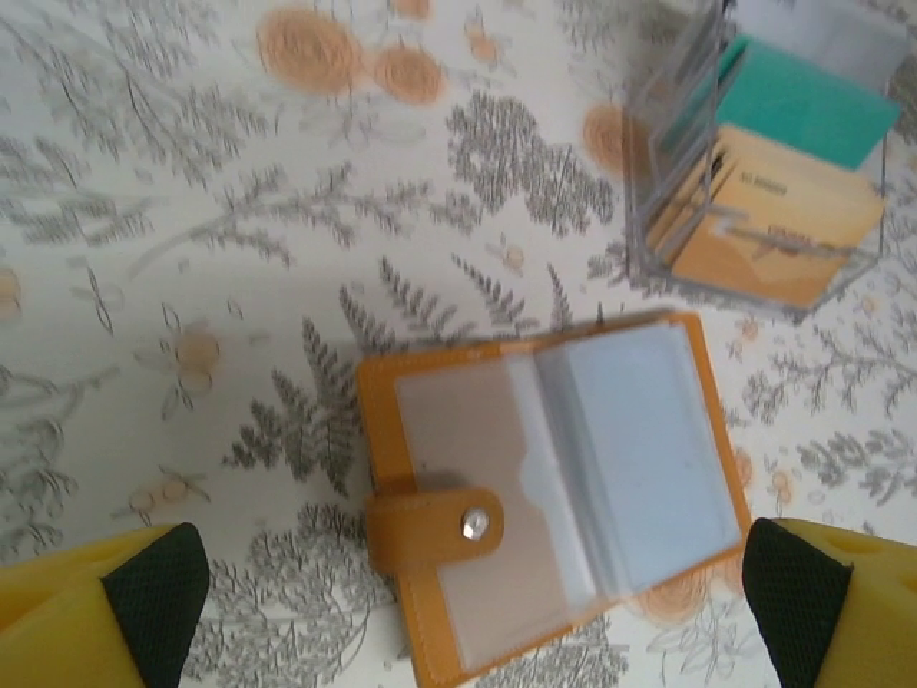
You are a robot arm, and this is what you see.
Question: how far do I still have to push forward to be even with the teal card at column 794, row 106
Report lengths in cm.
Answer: Along the gripper's pointing direction, the teal card at column 794, row 106 lies ahead of the fingertips by 18.4 cm.

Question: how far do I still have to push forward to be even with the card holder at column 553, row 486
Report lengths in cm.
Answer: Along the gripper's pointing direction, the card holder at column 553, row 486 lies ahead of the fingertips by 9.0 cm.

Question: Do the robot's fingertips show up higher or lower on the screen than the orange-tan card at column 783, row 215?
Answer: In the image, the robot's fingertips appear lower than the orange-tan card at column 783, row 215.

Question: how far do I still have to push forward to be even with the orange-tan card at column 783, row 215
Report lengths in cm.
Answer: Along the gripper's pointing direction, the orange-tan card at column 783, row 215 lies ahead of the fingertips by 17.0 cm.

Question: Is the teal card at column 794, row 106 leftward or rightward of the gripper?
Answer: With the gripper as reference, the teal card at column 794, row 106 sits to the right.

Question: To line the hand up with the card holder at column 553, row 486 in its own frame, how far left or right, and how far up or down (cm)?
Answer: The sideways and vertical offset from the gripper's axis to the card holder at column 553, row 486 is 3.0 cm to the right and 6.2 cm down.

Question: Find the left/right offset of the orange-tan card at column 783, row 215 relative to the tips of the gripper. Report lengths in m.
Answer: Laterally, the orange-tan card at column 783, row 215 lies away from the gripper tips by 0.135 m to the right.

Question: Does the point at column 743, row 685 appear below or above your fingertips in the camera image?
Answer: In the camera image, the point at column 743, row 685 is below the fingertips.

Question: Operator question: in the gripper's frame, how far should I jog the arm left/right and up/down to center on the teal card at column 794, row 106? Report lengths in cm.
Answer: To center the teal card at column 794, row 106 on the tool axis, the gripper moves 13.7 cm to the right and 6.1 cm up.

